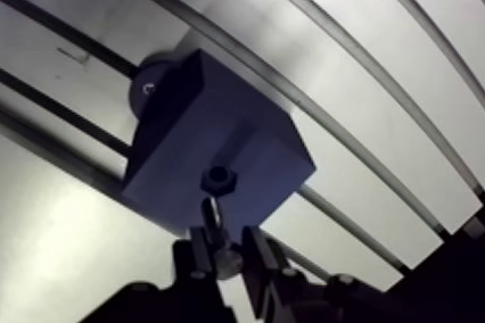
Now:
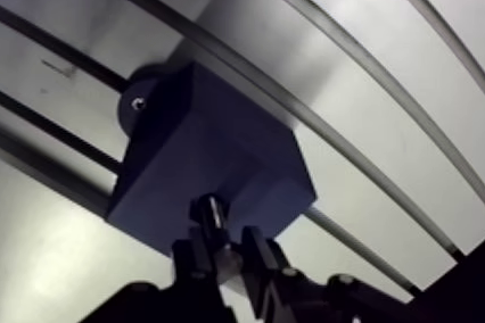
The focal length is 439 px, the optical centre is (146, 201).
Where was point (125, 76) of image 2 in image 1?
[136, 63]
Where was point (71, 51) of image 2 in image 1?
[85, 40]
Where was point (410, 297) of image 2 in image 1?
[400, 276]
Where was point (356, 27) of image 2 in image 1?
[347, 20]
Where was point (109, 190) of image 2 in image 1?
[120, 173]
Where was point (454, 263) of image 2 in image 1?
[441, 242]
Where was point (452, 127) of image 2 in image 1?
[435, 112]
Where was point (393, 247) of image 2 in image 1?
[383, 226]
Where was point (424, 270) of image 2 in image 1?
[412, 248]
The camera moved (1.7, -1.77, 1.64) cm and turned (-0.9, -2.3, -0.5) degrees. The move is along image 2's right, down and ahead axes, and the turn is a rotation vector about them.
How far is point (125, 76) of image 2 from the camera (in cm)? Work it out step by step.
In image 1: (136, 63)
Lens distortion: too large to triangulate
Depth by eye: about 24.2 cm
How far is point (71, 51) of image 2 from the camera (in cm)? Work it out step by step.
In image 1: (85, 40)
Lens distortion: too large to triangulate
Depth by eye: about 24.4 cm
